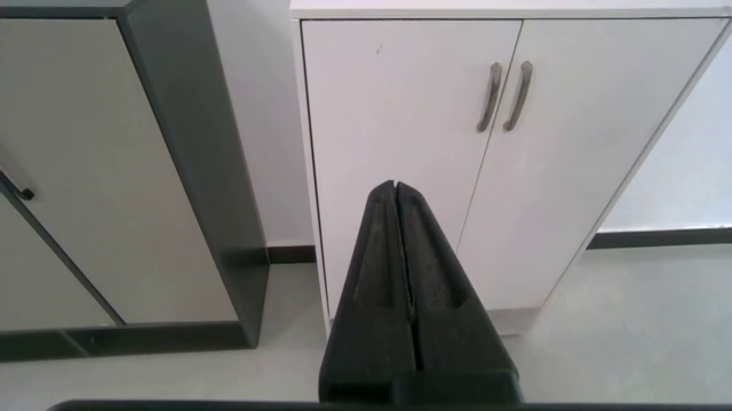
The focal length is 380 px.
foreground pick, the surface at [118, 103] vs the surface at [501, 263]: surface at [118, 103]
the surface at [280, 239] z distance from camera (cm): 94
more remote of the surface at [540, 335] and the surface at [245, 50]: surface at [540, 335]
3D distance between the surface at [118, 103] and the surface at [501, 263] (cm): 61
